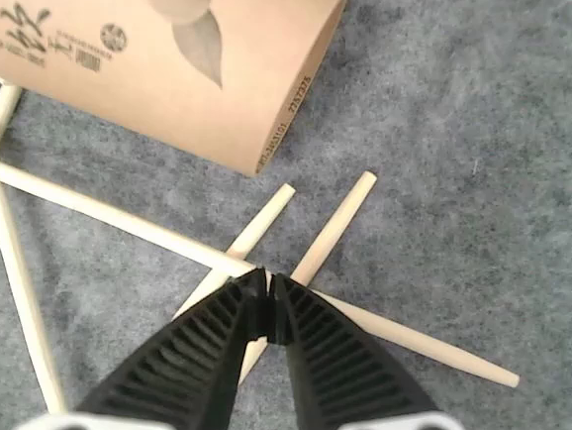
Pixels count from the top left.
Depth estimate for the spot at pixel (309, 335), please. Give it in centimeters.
Seen from the camera, the spot at pixel (309, 335) lies at a depth of 10.4 centimeters.

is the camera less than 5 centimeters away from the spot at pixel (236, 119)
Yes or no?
No.

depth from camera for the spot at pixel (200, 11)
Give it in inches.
The estimated depth of the spot at pixel (200, 11) from the camera is 4.0 inches.

